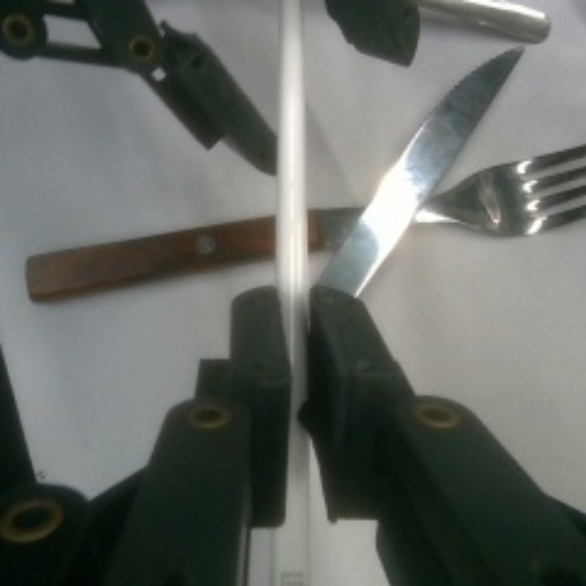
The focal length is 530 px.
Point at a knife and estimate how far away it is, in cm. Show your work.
Location: (408, 181)
Opposite edges: (403, 154), (438, 179)
Size in pixels = √((438 − 403)² + (179 − 154)²) = 43 px
Actual size ≈ 1.4 cm
Depth = focal length × actual size ÷ size in pixels = 530 × 1.4 ÷ 43 = 17.3 cm
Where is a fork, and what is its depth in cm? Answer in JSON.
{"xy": [528, 196], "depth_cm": 16.6}
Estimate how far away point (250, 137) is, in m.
0.125
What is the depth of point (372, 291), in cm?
16.8
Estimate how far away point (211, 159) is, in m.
0.185
